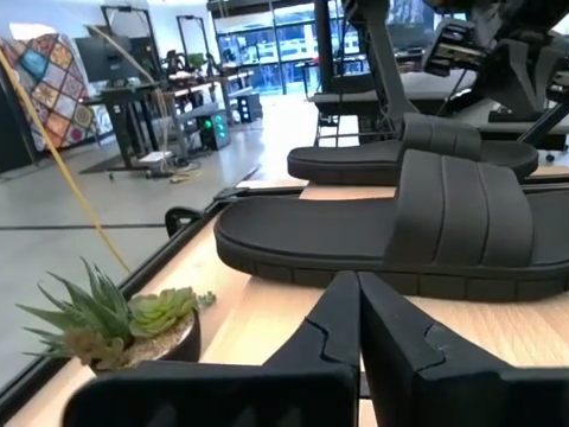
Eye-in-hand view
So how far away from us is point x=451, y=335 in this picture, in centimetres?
about 6.6cm

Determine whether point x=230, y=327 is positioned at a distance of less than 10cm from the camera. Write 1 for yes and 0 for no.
0

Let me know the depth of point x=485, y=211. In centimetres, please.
about 19.2cm

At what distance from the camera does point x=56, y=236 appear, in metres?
about 3.182m

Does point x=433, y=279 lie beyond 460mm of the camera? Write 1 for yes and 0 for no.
0

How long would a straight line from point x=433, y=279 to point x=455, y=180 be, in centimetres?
about 5.9cm

